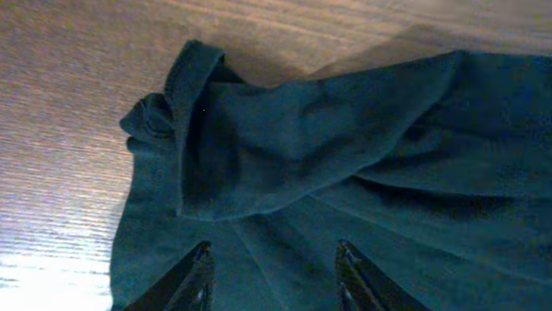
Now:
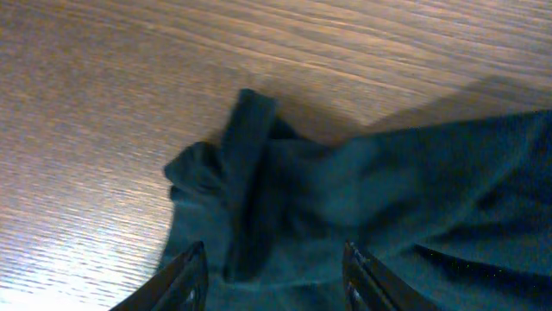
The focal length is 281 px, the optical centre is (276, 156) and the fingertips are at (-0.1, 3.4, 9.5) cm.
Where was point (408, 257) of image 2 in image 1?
[348, 186]
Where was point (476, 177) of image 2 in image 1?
[402, 112]
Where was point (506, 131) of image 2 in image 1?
[429, 70]
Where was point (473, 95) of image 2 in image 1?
[402, 42]
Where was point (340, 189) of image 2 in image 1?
[283, 126]
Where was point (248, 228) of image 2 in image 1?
[198, 162]
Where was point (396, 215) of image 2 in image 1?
[334, 149]
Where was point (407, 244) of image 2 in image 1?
[345, 174]
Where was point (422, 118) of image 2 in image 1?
[359, 65]
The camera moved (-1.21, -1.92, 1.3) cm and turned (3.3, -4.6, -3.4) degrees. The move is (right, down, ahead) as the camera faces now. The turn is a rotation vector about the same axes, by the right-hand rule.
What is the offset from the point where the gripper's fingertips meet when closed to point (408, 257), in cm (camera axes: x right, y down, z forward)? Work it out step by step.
In image 1: (348, 186)
Lens distortion: small
With the camera's turn undone = (348, 186) rotated by (-3.3, 4.6, 3.4) degrees = (371, 208)
Shift in y = 208 - 257 = -49 px
Pixels from centre = 208 - 156 = 52 px
Depth = (focal length × move down - pixels from centre × move ahead) / shift = (281 × (-1.92) - 52 × 1.3) / (-49) = (-539.52 - 67.6) / (-49) = -607.12 / (-49) = 12.4 cm
Right of the camera = (x - centre x) × depth / focal length = (408 - 276) × 12.4 / 281 = 5.8 cm
Down from the camera = (y - centre y) × depth / focal length = (257 - 156) × 12.4 / 281 = 4.5 cm
Offset = (right, down, depth) - fingertips = (5.8, 4.5, 12.4) - (-0.1, 3.4, 9.5) = (5.9, 1.1, 2.9) cm
Is that point where the fingertips would close? no
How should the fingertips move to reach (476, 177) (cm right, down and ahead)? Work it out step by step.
In image 1: (402, 112)
Lens distortion: small
With the camera's turn undone = (402, 112) rotated by (-3.3, 4.6, 3.4) degrees = (431, 135)
Shift in x = 431 - 476 = -45 px
Pixels from centre = 431 - 276 = 155 px
Depth = (focal length × move right - pixels from centre × move ahead) / shift = (281 × (-1.21) - 155 × 1.3) / (-45) = (-340.01 - 201.5) / (-45) = -541.51 / (-45) = 12.0 cm
Right of the camera ≈ 8.7 cm
Down from the camera ≈ 0.9 cm
Offset = (right, down, depth) - fingertips = (8.7, 0.9, 12.0) - (-0.1, 3.4, 9.5) = (8.8, -2.5, 2.5) cm
Is that point where the fingertips would close? no
